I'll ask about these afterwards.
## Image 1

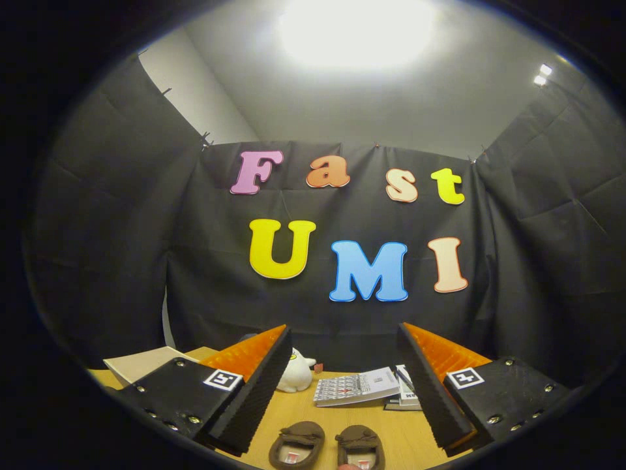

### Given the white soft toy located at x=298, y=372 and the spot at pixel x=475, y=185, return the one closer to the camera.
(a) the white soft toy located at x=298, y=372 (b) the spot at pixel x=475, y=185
a

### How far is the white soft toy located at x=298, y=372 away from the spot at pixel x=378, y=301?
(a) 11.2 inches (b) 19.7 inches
b

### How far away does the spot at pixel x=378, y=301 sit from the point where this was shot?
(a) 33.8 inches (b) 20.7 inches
a

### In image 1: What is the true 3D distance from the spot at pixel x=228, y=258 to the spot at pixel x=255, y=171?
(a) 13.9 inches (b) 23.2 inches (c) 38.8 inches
b

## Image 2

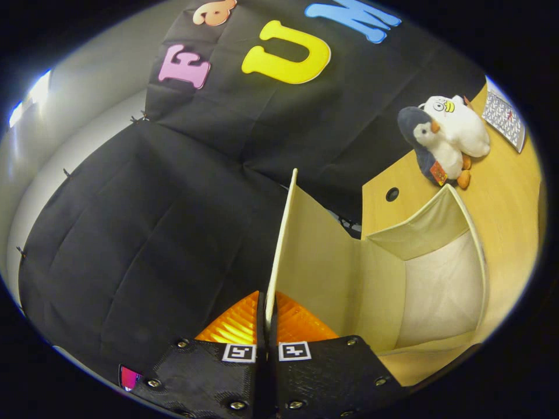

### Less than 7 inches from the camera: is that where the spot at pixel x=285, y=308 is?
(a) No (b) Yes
b

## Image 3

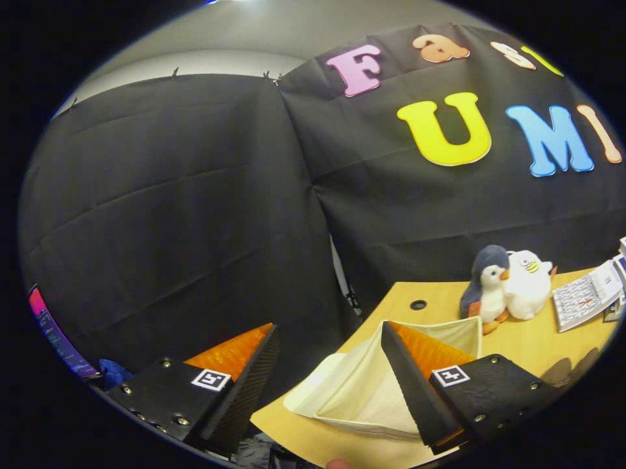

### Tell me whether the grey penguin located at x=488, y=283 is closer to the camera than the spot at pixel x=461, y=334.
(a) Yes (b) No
b

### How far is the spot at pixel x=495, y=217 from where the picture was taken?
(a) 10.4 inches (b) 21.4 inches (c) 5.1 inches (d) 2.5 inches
b

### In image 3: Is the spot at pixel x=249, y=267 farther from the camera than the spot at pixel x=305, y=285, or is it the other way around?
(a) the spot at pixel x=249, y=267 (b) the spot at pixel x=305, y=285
b

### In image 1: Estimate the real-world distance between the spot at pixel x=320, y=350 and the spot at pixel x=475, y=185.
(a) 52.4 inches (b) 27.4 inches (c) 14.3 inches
a

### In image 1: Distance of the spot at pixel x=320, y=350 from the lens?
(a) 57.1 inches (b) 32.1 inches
b

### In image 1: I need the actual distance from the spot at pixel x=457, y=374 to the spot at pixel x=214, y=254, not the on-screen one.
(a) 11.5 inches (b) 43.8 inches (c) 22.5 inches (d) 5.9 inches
b

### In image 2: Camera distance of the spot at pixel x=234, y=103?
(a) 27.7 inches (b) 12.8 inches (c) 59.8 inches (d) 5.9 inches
a

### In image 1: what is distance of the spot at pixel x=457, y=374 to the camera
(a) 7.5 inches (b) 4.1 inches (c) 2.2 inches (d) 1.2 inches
c

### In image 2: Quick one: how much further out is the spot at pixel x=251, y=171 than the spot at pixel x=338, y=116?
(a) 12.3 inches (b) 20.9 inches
a

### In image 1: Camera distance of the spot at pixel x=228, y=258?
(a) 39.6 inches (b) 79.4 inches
a

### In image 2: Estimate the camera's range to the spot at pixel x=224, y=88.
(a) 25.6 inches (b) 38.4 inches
a

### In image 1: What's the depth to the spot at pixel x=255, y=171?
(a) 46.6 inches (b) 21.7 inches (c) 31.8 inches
a

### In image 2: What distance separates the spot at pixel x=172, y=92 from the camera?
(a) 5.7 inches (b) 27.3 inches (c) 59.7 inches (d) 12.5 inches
b

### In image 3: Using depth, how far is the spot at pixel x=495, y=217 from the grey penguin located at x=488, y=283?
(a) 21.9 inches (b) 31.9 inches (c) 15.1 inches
c

